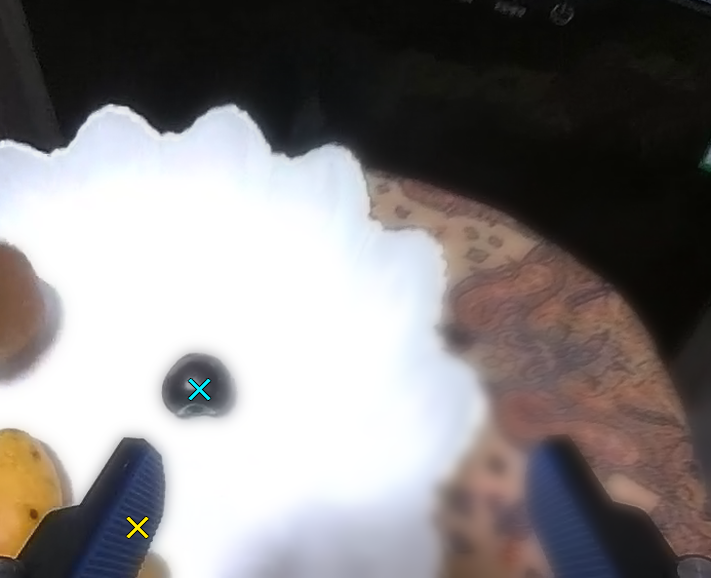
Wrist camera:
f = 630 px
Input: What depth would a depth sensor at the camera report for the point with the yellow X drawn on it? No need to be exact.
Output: ~4 in
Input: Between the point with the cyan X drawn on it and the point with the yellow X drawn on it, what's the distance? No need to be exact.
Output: ~6 in
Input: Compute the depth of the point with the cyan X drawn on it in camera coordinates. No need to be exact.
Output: ~10 in
